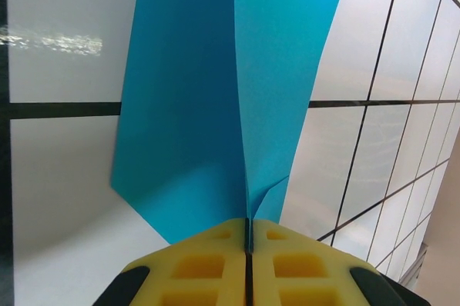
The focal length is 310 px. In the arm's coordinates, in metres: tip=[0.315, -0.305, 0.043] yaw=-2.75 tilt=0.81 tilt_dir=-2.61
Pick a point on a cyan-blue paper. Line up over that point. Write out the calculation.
Cyan-blue paper: pixel (233, 17)
Spot straight below the gripper: (198, 199)
Offset right in the picture ~ 0.018 m
Offset up in the picture ~ 0.063 m
Picture right, in the arm's axes = (cos(yaw), sin(yaw)) = (cos(-2.75), sin(-2.75)) = (-0.924, -0.382)
Picture up, in the arm's axes = (-sin(yaw), cos(yaw)) = (0.382, -0.924)
Move = offset right * picture right + offset up * picture up = 0.018 * (-0.924, -0.382) + 0.063 * (0.382, -0.924) = (0.007, -0.065) m
Target = tip + move = (0.315, -0.305) + (0.007, -0.065) = (0.322, -0.370) m
Length of the move = sqrt(0.007**2 + (-0.065)**2) = 0.065 m
Already lined up (within 0.02 m)? 0.065 >= 0.02, so no
